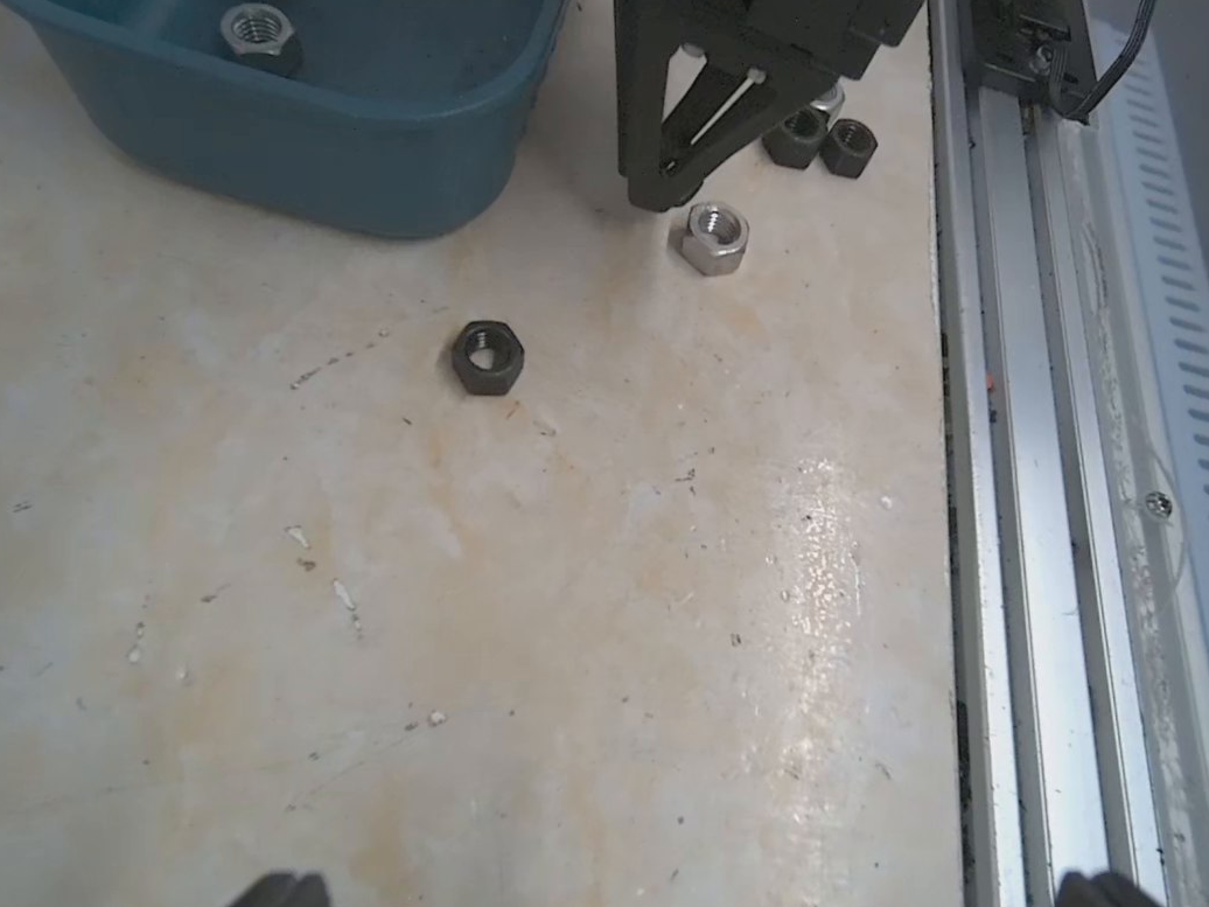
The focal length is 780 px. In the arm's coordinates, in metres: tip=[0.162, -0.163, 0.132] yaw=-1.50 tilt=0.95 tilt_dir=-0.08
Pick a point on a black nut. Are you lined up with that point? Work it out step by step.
Black nut: pixel (486, 356)
Going straight down, the gripper lands at: (573, 885)
Error right in the image ≈ -0.036 m
Error up in the image ≈ 0.144 m
Image right, in the arm's axes = (cos(yaw), sin(yaw)) = (cos(-1.50), sin(-1.50)) = (0.071, -0.997)
Image up, in the arm's axes = (-sin(yaw), cos(yaw)) = (0.997, 0.071)
Move = error right × image right + error up × image up = -0.036 × (0.071, -0.997) + 0.144 × (0.997, 0.071) = (0.141, 0.046) m
Goal = tip + move = (0.162, -0.163) + (0.141, 0.046) = (0.303, -0.117) m
Length of the move = √(0.141² + 0.046²) = 0.148 m
Lined up (within 0.02 m)? 0.148 ≥ 0.02, so no
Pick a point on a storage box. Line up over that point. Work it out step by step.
Storage box: pixel (295, 145)
Going straight down, the gripper lands at: (573, 885)
Error right in the image ≈ -0.095 m
Error up in the image ≈ 0.184 m
Image right, in the arm's axes = (cos(yaw), sin(yaw)) = (cos(-1.50), sin(-1.50)) = (0.071, -0.997)
Image up, in the arm's axes = (-sin(yaw), cos(yaw)) = (0.997, 0.071)
Move = error right × image right + error up × image up = -0.095 × (0.071, -0.997) + 0.184 × (0.997, 0.071) = (0.177, 0.108) m
Goal = tip + move = (0.162, -0.163) + (0.177, 0.108) = (0.339, -0.055) m
Length of the move = √(0.177² + 0.108²) = 0.207 m
Lined up to begin with (within 0.02 m)? 0.207 ≥ 0.02, so no
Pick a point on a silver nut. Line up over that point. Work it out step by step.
Silver nut: pixel (712, 237)
Going straight down, the gripper lands at: (573, 885)
Error right in the image ≈ 0.043 m
Error up in the image ≈ 0.204 m
Image right, in the arm's axes = (cos(yaw), sin(yaw)) = (cos(-1.50), sin(-1.50)) = (0.071, -0.997)
Image up, in the arm's axes = (-sin(yaw), cos(yaw)) = (0.997, 0.071)
Move = error right × image right + error up × image up = 0.043 × (0.071, -0.997) + 0.204 × (0.997, 0.071) = (0.206, -0.028) m
Goal = tip + move = (0.162, -0.163) + (0.206, -0.028) = (0.368, -0.191) m
Length of the move = √(0.206² + (-0.028)²) = 0.208 m
Lined up to begin with (within 0.02 m)? 0.208 ≥ 0.02, so no
